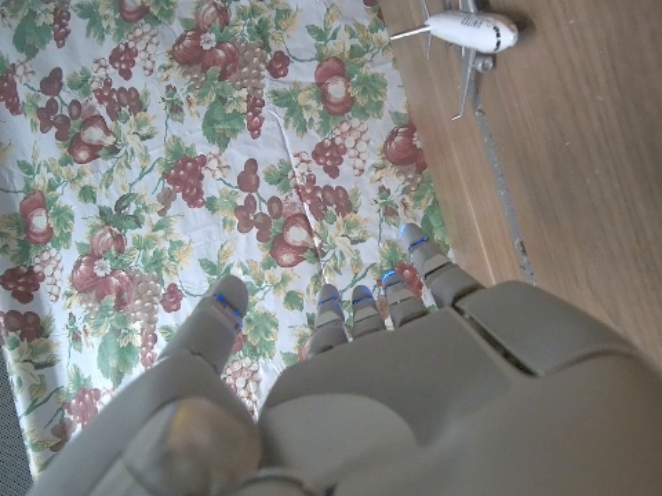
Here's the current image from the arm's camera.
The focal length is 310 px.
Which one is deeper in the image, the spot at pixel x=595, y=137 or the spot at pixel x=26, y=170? The spot at pixel x=26, y=170
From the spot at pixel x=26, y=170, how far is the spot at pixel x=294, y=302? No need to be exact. About 22 in
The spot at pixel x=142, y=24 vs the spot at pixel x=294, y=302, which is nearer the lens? The spot at pixel x=294, y=302
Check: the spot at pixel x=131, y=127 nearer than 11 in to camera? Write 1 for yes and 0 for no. 0
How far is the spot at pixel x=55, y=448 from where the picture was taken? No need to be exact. About 23 in
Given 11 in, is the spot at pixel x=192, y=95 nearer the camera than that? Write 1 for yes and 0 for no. 0
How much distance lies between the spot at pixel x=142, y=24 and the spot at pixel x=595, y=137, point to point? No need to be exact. About 29 in
